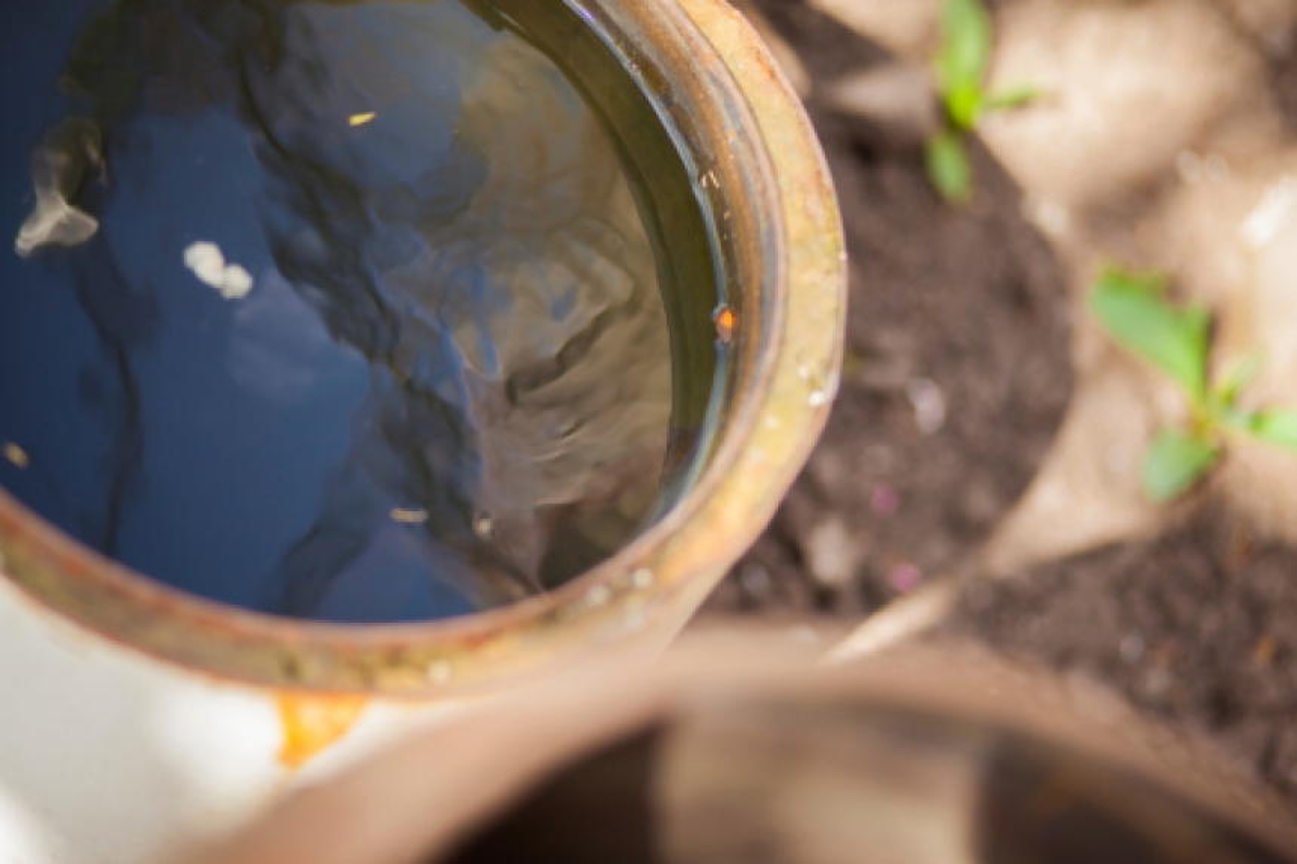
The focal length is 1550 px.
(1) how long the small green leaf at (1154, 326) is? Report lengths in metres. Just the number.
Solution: 0.045
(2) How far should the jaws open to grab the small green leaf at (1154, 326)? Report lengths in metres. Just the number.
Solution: 0.019
